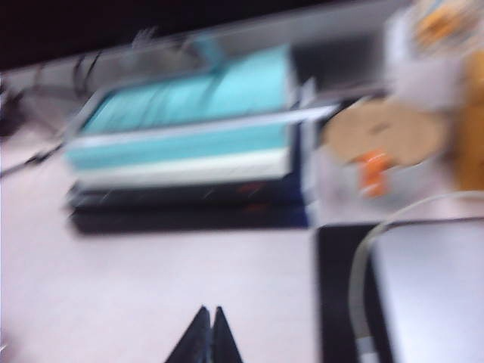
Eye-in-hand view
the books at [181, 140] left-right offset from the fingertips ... left by 6.5 cm
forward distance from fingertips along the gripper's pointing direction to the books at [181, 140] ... 26.8 cm
